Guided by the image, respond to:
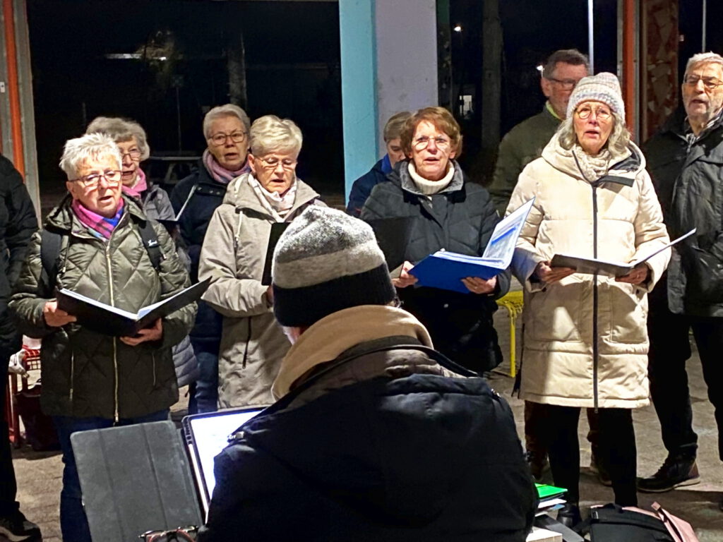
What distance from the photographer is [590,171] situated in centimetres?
342

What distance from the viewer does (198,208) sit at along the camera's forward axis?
3.98 meters

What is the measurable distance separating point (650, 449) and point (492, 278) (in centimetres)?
174

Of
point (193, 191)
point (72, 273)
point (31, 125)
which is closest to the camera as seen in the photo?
point (72, 273)

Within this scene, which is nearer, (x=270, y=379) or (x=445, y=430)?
(x=445, y=430)

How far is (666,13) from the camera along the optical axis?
24.4ft

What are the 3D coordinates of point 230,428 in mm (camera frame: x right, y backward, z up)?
(-283, -2137, -341)

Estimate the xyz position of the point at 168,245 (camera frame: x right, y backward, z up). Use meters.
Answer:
(-0.62, -3.18, 0.08)

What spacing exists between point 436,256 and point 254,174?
0.92 metres

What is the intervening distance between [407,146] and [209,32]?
4.71m

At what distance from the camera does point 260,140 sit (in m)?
3.48

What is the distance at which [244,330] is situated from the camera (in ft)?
11.2

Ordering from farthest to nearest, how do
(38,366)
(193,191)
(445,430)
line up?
(38,366) → (193,191) → (445,430)

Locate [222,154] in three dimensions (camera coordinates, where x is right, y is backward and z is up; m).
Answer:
(-0.57, -4.06, 0.48)

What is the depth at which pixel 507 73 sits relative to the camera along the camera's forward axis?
828cm

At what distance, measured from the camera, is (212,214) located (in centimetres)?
390

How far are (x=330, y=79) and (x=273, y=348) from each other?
16.9ft

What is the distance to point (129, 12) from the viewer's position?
7.63 metres

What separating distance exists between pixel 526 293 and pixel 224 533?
227 centimetres

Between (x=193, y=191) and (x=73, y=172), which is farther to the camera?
(x=193, y=191)

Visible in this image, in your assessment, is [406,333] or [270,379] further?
[270,379]

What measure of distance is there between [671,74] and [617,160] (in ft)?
14.6

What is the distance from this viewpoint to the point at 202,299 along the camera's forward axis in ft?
11.4
